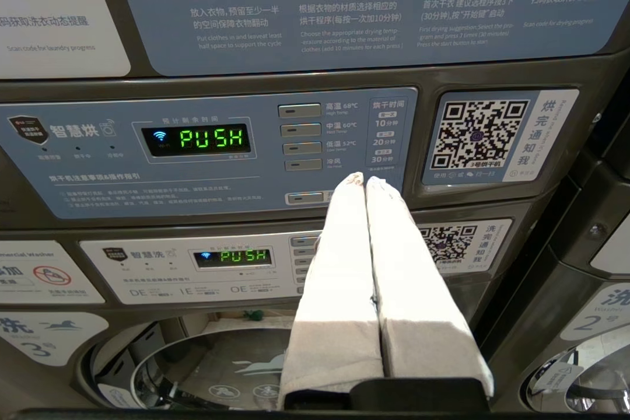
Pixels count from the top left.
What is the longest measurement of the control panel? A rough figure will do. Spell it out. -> twenty-eight centimetres
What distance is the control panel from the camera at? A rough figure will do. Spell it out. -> twenty-seven centimetres
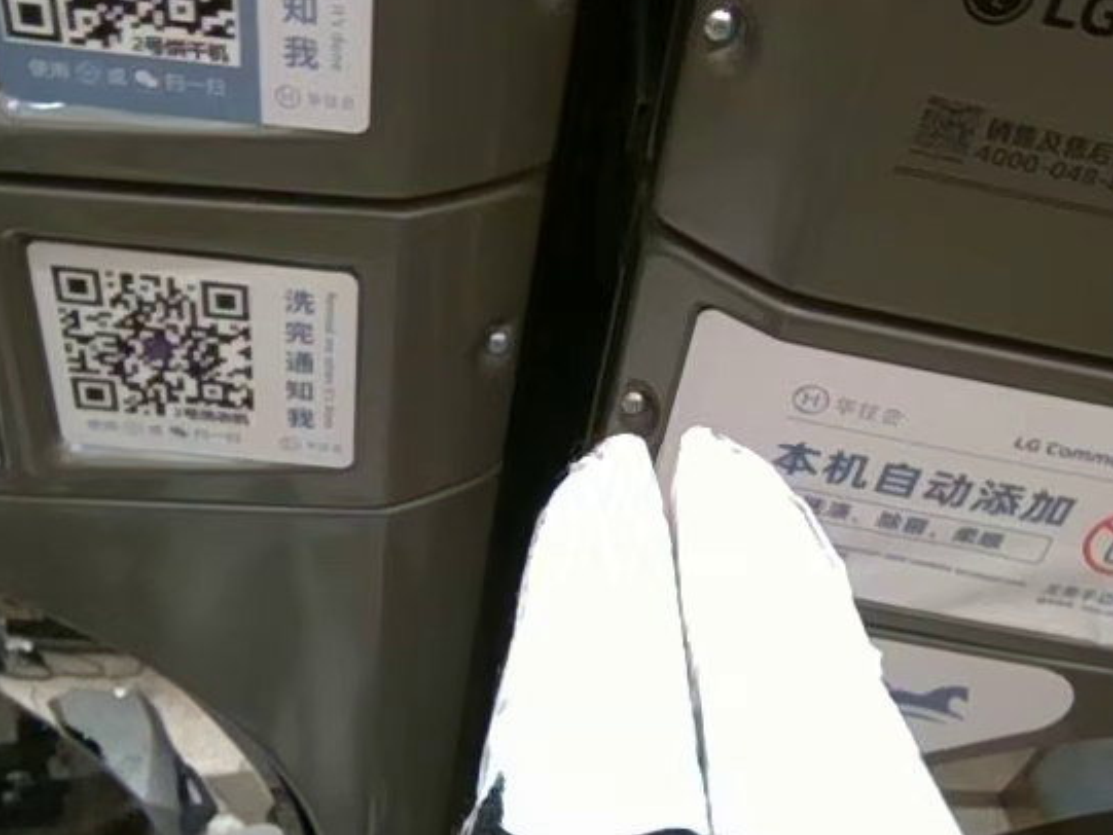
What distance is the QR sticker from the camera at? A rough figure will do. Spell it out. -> forty-four centimetres
